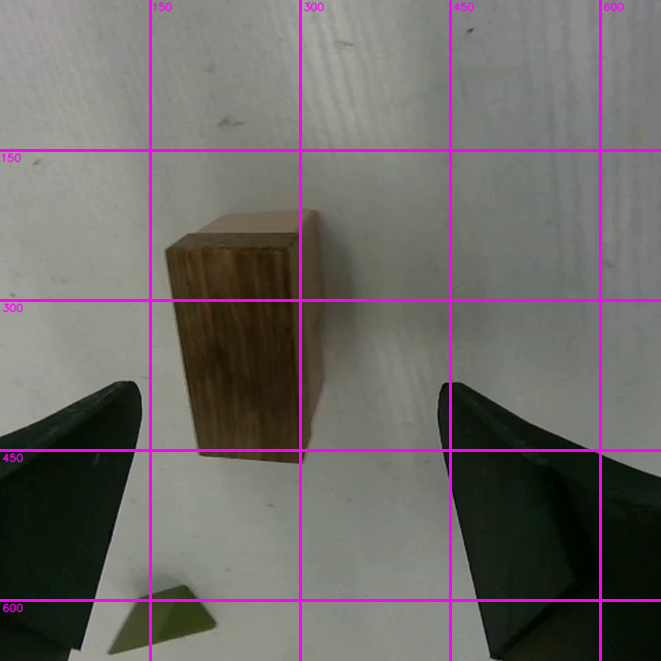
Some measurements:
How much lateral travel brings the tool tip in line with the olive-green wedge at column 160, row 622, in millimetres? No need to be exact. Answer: Left by 55 mm.
